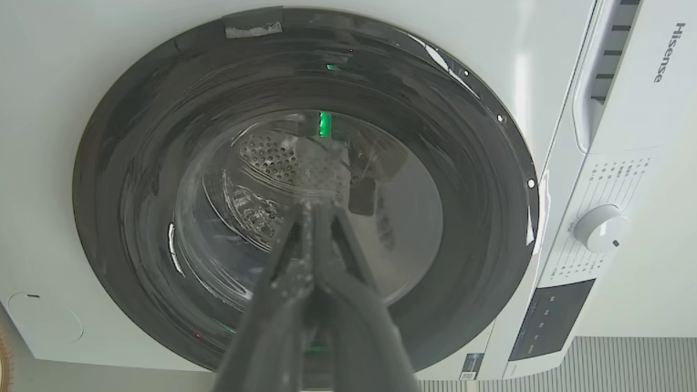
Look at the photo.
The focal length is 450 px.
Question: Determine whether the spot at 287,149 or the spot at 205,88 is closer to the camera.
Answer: It looks like the spot at 205,88 is nearer.

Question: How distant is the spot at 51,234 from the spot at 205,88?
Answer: Straight line: 32.3 centimeters.

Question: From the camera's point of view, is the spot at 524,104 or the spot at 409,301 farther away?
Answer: Probably the spot at 409,301.

